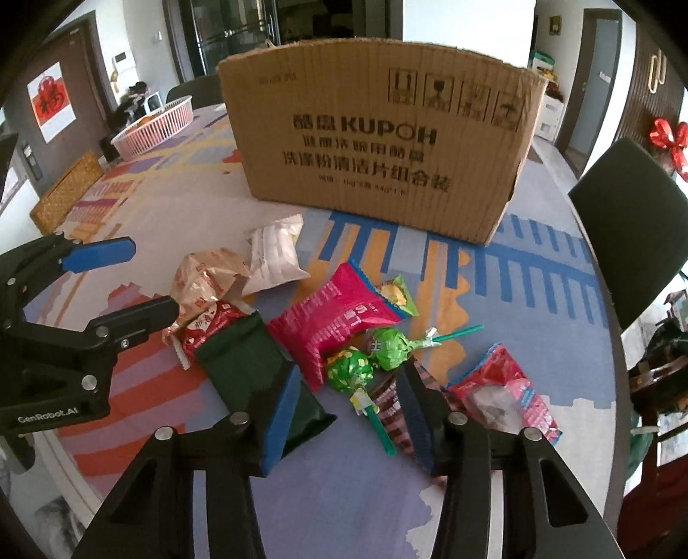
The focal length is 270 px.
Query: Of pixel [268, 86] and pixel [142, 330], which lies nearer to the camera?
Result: Pixel [142, 330]
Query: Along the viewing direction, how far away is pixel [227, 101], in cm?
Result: 15.4 centimetres
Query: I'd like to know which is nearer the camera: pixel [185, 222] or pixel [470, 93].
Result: Pixel [470, 93]
